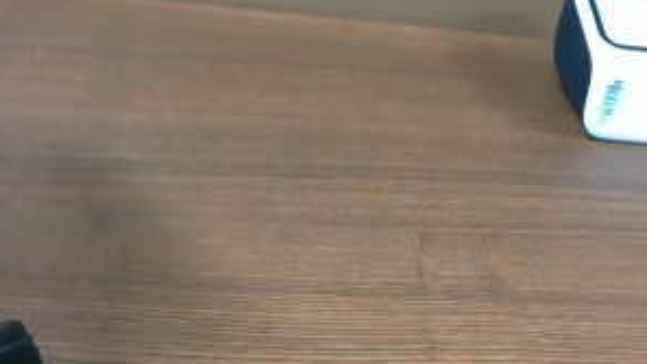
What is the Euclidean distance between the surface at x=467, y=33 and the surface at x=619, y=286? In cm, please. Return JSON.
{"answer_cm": 31.0}
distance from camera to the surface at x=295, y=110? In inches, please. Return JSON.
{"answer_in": 19.0}
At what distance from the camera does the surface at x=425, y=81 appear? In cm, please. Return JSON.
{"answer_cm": 53.2}
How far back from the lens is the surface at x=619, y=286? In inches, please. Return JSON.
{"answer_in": 14.4}
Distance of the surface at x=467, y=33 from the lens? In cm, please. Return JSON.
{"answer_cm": 61.1}
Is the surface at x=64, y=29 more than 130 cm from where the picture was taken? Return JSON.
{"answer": false}
